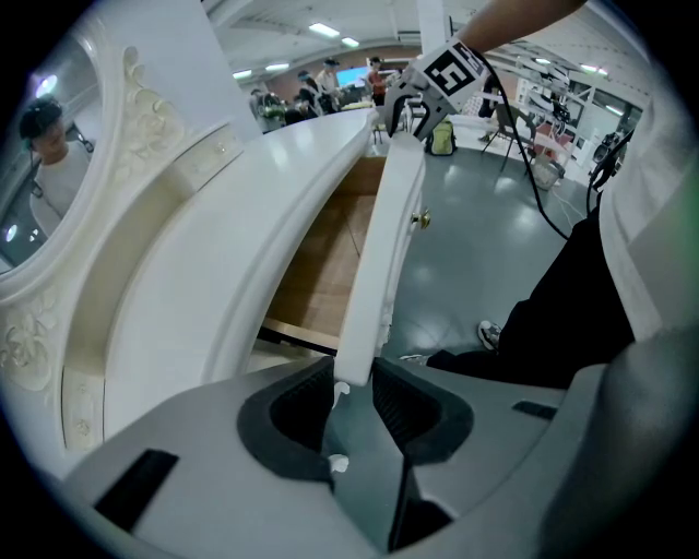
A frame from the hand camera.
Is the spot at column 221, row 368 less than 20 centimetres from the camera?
Yes.
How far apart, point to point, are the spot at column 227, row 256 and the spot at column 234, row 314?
Just about 48 millimetres.
